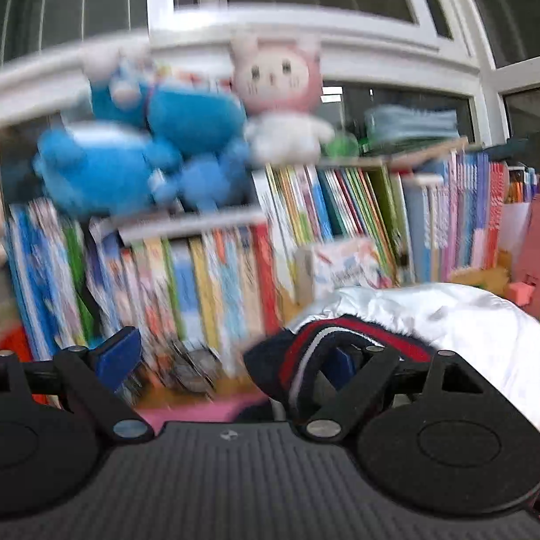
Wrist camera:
> How long is the blue plush near (208, 181) physically, in millimetres? Roughly is fine.
135
> Tell me the distance from the viewpoint to the blue plush near (208, 181). [millimetres] Roughly is fine.
443
